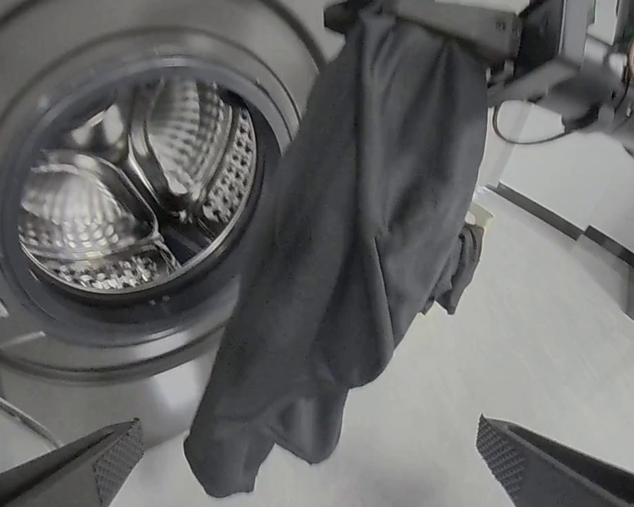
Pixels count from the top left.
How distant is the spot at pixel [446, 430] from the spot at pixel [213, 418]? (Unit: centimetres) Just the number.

69.1

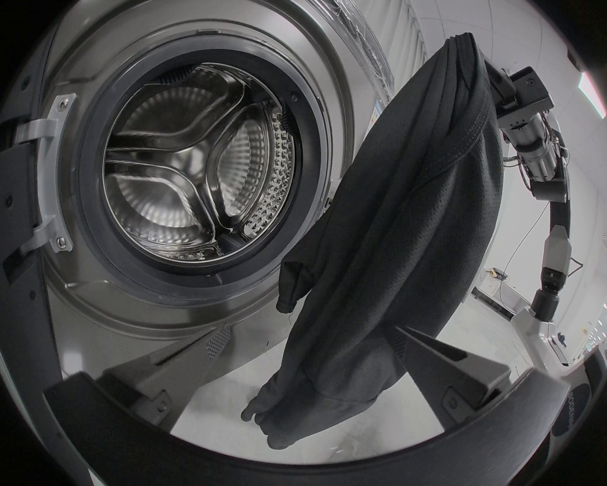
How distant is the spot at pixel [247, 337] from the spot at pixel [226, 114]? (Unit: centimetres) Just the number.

56.6

